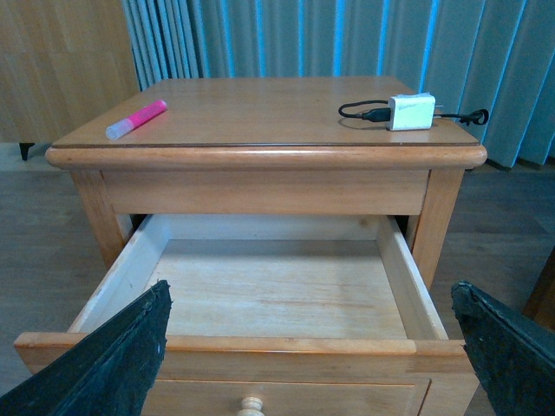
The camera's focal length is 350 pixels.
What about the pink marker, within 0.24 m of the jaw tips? no
